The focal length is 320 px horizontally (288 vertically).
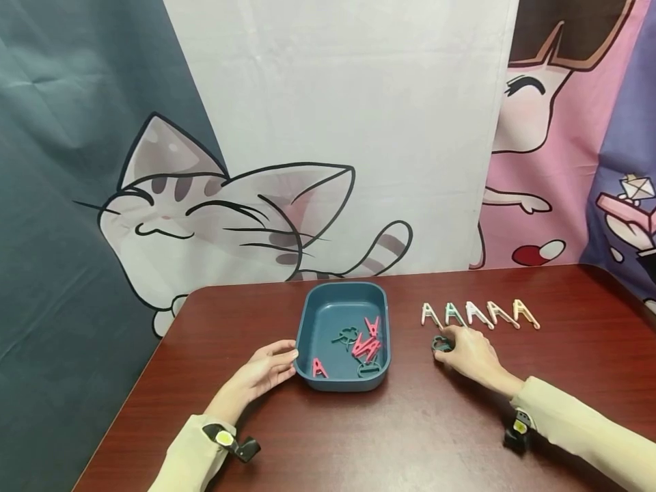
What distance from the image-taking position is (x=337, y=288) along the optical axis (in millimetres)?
678

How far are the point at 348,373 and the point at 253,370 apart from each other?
0.167m

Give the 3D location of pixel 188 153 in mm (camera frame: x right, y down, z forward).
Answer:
(-261, -191, 605)

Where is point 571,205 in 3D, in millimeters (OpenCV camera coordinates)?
(504, -93, 641)

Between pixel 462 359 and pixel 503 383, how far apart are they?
2.53 inches

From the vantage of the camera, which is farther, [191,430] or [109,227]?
[109,227]

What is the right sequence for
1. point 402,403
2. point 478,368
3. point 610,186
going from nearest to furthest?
point 478,368, point 402,403, point 610,186

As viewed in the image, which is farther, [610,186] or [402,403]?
[610,186]

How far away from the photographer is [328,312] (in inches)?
26.75

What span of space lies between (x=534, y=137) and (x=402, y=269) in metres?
0.399

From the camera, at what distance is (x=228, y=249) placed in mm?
750

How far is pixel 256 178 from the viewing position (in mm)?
645

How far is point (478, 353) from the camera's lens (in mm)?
484

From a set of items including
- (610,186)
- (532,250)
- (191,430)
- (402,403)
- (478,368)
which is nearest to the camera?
(191,430)

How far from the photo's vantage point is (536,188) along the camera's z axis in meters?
0.633

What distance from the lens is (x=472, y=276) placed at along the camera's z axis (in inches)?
29.85

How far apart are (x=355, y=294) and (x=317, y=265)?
14.5 centimetres

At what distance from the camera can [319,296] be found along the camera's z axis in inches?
26.99

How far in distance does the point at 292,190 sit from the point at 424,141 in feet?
0.894

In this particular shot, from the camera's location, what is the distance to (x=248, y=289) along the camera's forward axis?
812 millimetres

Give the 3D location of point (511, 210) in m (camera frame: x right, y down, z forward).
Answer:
(0.393, -0.084, 0.668)

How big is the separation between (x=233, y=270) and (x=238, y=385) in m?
0.364

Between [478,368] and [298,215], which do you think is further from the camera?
[298,215]
